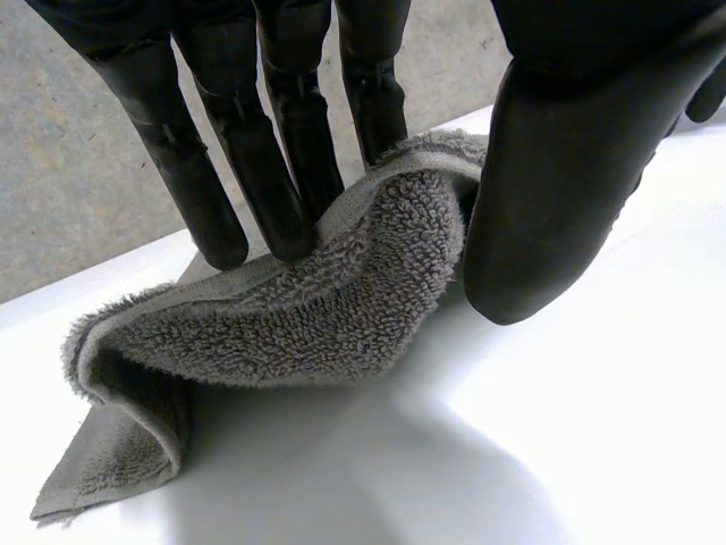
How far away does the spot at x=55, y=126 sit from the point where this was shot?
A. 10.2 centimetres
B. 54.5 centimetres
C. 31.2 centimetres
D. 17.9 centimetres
B.

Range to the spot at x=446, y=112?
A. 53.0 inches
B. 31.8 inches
B.

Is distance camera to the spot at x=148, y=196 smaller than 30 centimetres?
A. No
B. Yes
A.

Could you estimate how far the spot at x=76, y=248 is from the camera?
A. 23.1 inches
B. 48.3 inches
A.

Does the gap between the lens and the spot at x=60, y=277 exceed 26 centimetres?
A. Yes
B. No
A.

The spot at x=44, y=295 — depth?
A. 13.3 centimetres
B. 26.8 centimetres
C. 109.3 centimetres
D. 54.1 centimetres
D.

